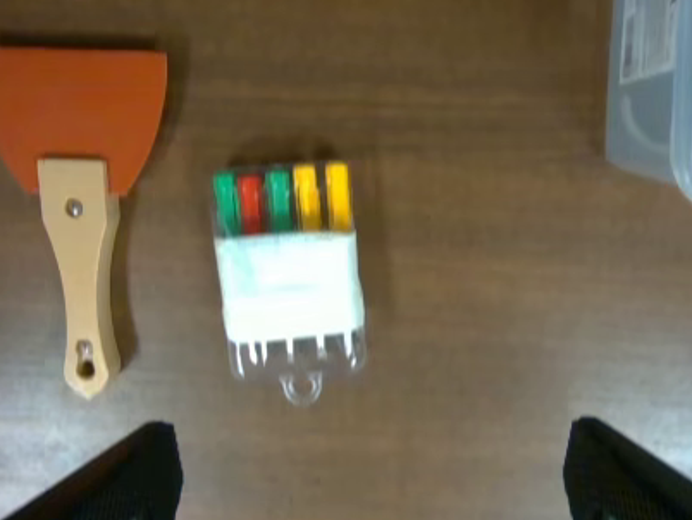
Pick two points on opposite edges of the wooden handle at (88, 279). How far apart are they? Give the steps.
Actual size ≈ 12.2 cm
Edges: (74, 158), (102, 387)
Size in pixels = sqrt((102 - 74)^2 + (387 - 158)^2) = 231 px
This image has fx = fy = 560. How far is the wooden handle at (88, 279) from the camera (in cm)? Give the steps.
Depth = focal length * actual size / size in pixels = 560 * 12.2 / 231 = 29.6 cm
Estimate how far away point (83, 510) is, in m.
0.067
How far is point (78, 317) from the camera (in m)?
0.295
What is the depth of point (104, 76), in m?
0.272
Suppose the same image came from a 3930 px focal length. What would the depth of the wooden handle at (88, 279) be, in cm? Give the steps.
Depth = focal length * actual size / size in pixels = 3930 * 12.2 / 231 = 207.6 cm
